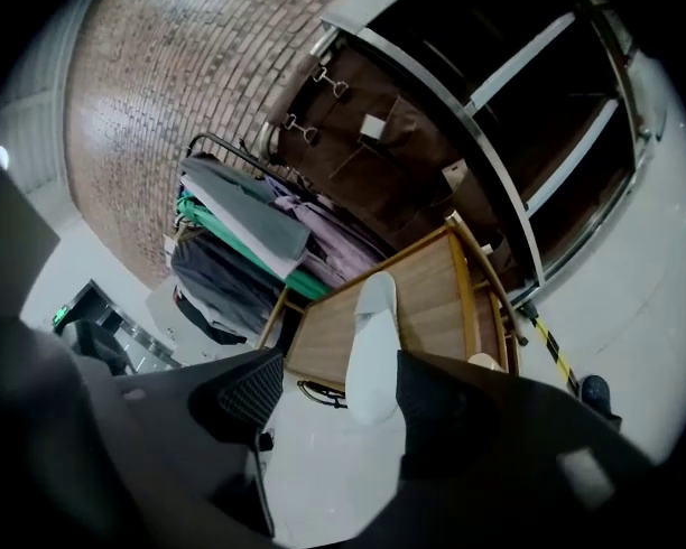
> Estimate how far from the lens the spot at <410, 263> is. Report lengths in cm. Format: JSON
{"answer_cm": 34.0}
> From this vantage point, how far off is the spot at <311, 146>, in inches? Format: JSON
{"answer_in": 11.7}
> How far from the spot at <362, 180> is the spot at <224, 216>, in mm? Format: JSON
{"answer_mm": 422}
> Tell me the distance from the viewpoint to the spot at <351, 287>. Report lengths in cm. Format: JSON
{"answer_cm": 51.9}
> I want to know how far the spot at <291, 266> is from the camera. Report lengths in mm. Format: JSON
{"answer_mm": 521}
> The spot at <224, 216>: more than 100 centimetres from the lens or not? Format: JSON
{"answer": false}
